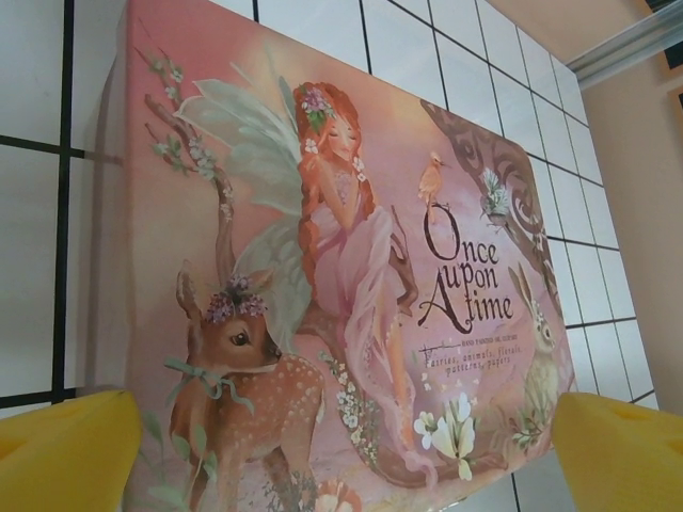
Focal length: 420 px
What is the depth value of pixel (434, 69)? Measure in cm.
Roughly 39 cm from the viewpoint.
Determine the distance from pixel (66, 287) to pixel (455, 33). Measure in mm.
Estimated: 430 mm.
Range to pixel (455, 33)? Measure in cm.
It's 44 cm away.
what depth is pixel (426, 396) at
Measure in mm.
169 mm from the camera.
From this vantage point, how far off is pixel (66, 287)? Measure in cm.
Somewhere near 17 cm.
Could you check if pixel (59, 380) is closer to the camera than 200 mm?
Yep
